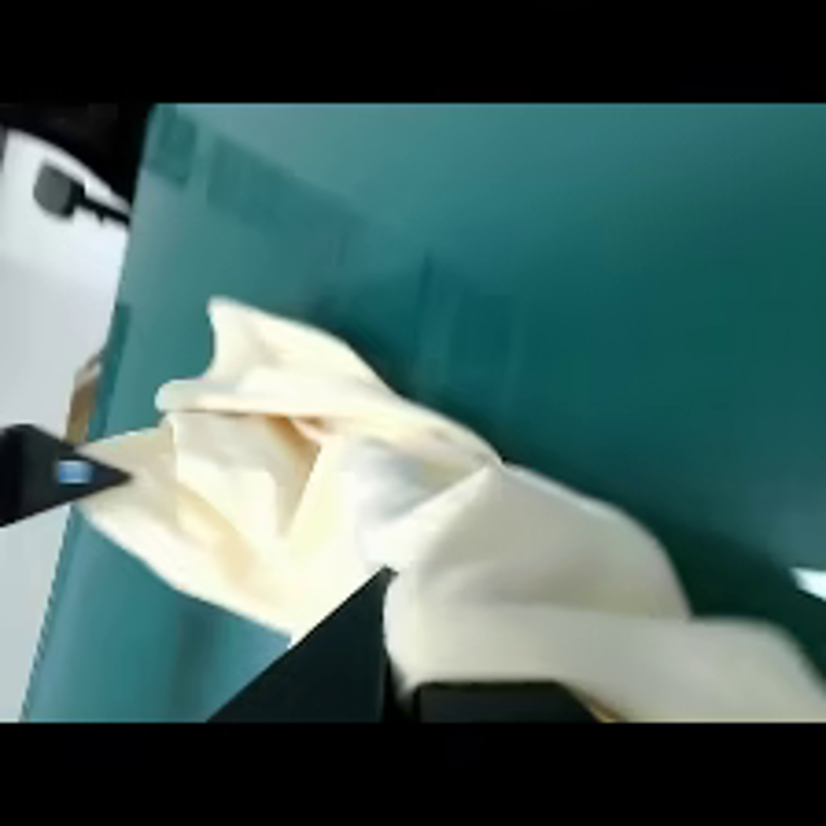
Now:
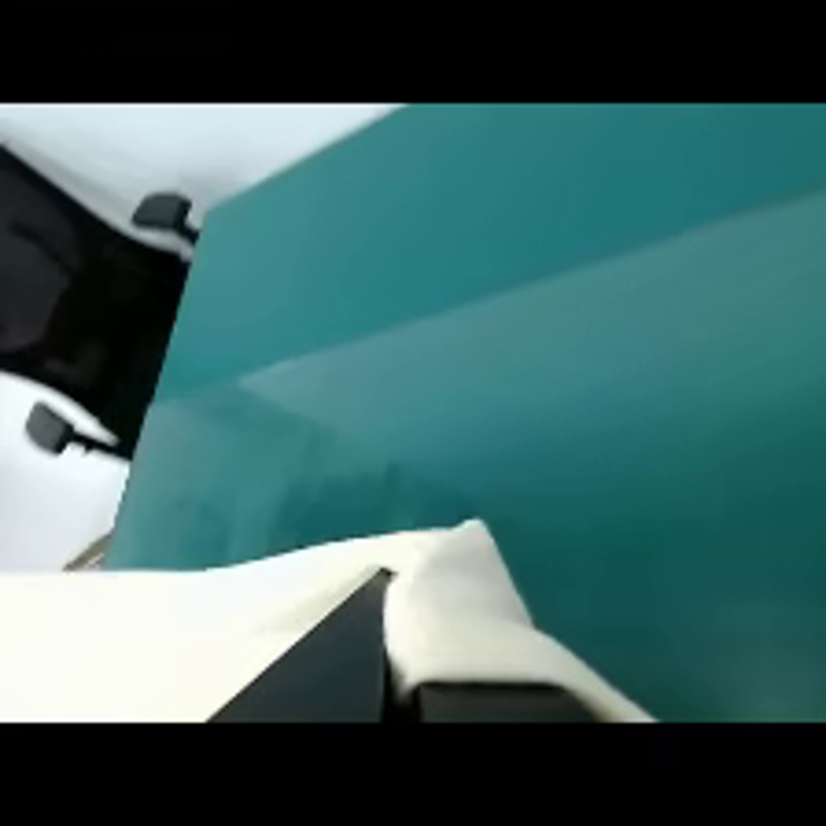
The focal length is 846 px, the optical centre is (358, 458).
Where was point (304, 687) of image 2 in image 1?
on the gripper
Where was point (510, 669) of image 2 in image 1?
on the gripper
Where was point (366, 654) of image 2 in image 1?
on the gripper
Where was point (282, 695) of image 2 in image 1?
on the gripper
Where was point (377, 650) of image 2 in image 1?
on the gripper
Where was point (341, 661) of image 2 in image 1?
on the gripper
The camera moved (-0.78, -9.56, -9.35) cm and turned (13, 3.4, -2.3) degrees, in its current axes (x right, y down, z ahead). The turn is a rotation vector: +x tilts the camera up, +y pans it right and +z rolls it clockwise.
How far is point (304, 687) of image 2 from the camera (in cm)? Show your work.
In image 1: it moves with the camera, so can't triangulate
Estimated depth ≈ 11.3 cm
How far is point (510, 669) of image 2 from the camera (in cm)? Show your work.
In image 1: it moves with the camera, so can't triangulate
Estimated depth ≈ 11.7 cm
